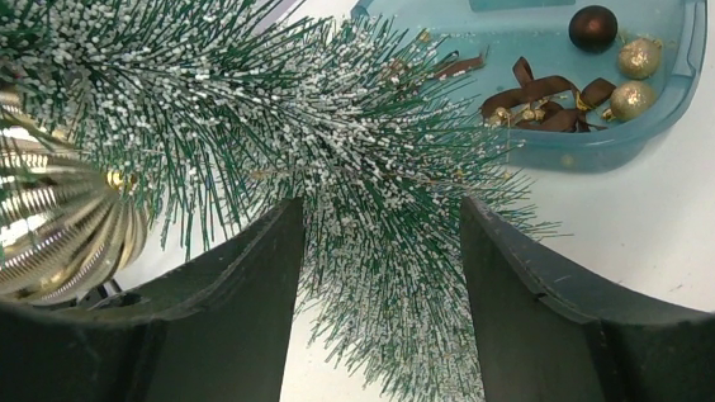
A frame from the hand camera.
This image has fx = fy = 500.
**If this photo were mirrored side-to-side, on which side of centre would the translucent blue tub seen at (x=511, y=4) be: right or left?**
left

**Does a leftward nudge carry the translucent blue tub seen at (x=511, y=4) toward the centre or away from the centre of the image?**
toward the centre

**To centre the dark brown ball seen at (x=593, y=25), which direction would be productive to pan, left or right?**
right

**Turn the image upside down: which of the dark brown ball seen at (x=593, y=25) or the gold ball seen at (x=633, y=98) would now appear higher?**
the gold ball

